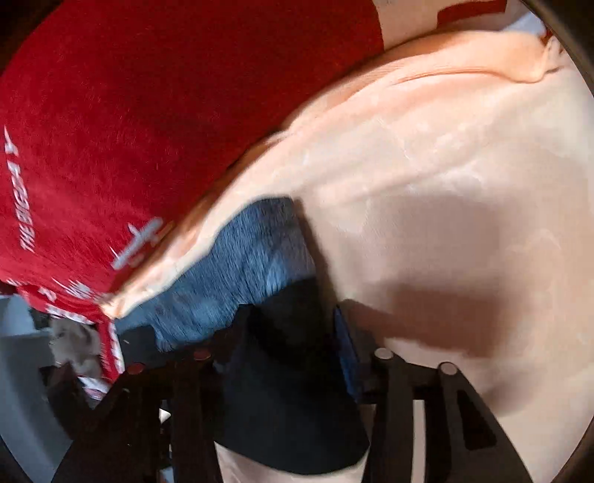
So how far away from us is pixel (143, 179) in this picture?

Pixel (143, 179) sits 15.4 centimeters from the camera.

From the camera, how far is pixel (356, 391)?

The camera is separated from pixel (356, 391) by 7.0 centimeters.

Distance from pixel (356, 391) to pixel (450, 308)?

The estimated distance from pixel (356, 391) to pixel (450, 308) is 8.5 centimeters.

